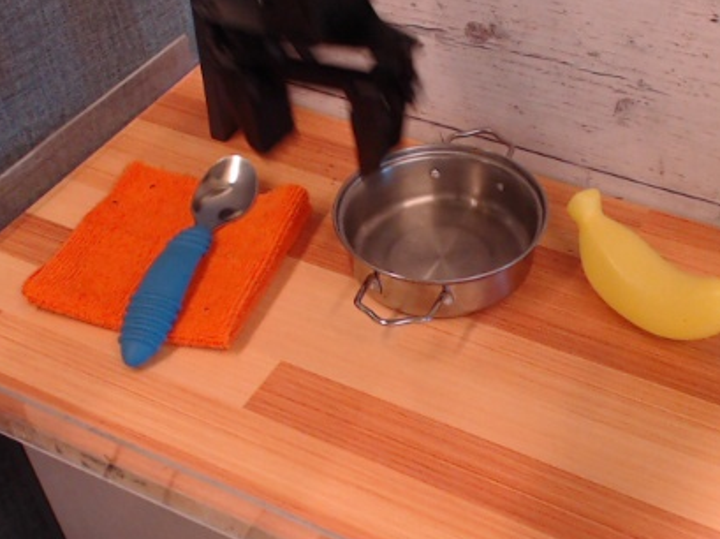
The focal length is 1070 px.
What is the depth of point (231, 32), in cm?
46.1
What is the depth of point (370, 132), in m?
0.45
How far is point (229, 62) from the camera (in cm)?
45.7
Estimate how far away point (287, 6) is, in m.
0.43
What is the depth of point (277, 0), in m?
0.43
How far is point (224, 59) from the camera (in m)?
0.46
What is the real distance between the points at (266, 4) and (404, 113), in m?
0.07
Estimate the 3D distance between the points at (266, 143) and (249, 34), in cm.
5.1
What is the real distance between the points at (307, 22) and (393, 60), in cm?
3.8
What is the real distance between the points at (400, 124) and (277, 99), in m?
0.06
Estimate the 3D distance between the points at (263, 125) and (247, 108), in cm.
1.4
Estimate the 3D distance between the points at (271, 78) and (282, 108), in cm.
1.9
